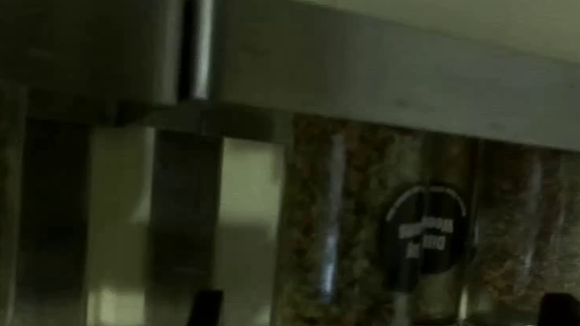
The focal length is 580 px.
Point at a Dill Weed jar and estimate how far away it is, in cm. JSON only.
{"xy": [353, 192], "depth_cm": 16.0}
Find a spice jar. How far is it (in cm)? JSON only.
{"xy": [540, 184], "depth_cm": 19.8}
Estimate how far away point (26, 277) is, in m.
0.201
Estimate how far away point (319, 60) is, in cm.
13.8
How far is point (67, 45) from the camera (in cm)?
11.6
